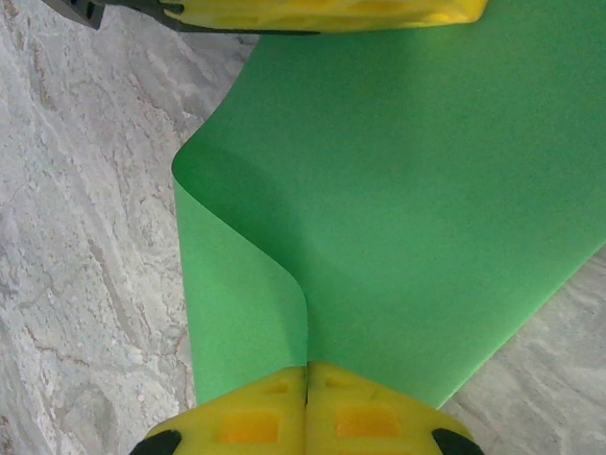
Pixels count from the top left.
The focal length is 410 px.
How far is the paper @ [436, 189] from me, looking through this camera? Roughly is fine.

It's about 9 cm away.

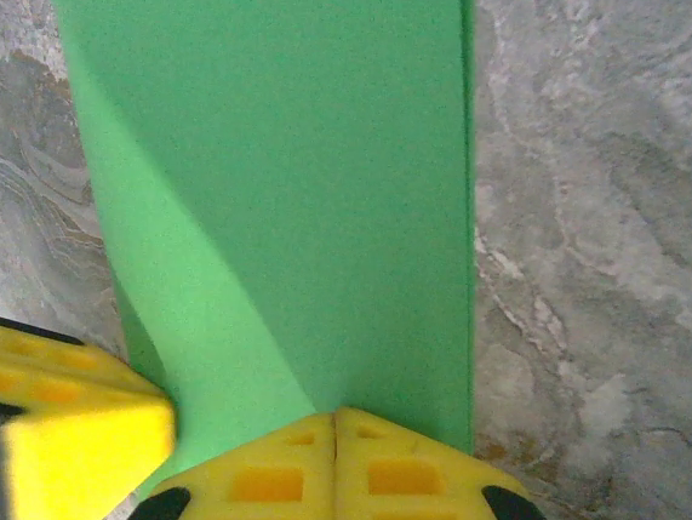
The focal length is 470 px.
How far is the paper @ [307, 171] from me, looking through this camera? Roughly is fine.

It's about 9 cm away.

